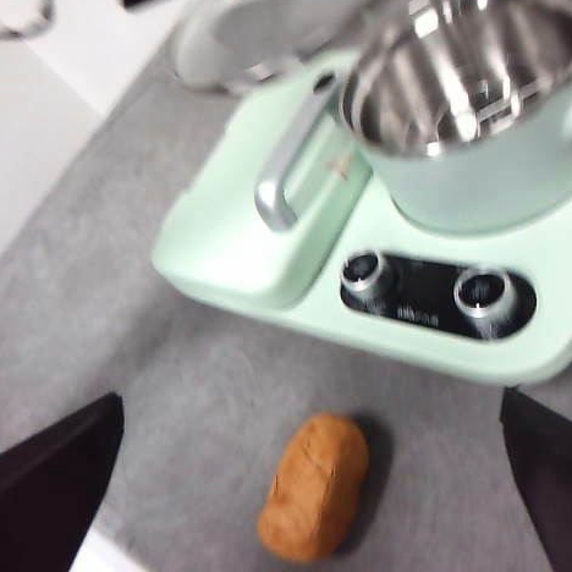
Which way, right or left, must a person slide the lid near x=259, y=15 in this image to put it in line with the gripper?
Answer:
right
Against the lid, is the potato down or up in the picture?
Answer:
down
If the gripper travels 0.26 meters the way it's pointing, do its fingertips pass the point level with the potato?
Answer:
yes
